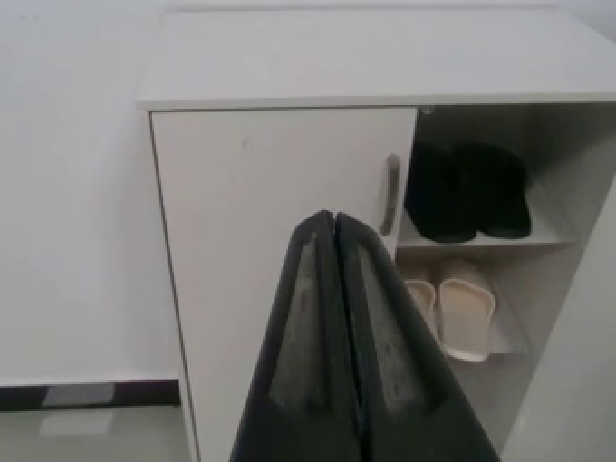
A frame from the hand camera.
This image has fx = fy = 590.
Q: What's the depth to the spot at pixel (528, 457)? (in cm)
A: 83.2
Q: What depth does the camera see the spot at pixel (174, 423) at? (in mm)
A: 1042
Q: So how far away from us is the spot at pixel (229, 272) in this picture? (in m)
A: 0.613
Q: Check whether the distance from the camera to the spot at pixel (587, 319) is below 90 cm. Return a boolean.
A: true
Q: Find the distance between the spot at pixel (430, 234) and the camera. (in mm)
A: 673
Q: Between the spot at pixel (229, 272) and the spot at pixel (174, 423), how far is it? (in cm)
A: 54.7
